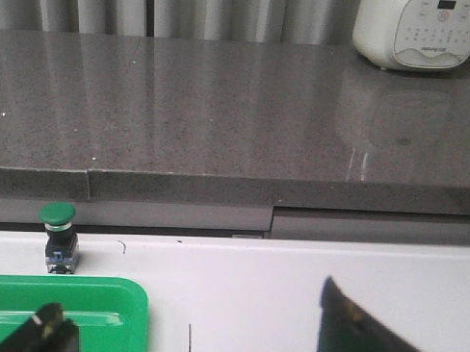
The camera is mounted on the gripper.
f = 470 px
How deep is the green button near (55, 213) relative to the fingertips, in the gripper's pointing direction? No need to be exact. Around 38 cm
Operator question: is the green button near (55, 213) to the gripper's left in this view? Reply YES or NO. YES
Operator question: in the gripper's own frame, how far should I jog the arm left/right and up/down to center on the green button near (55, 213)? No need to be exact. Left by 15 cm and down by 12 cm
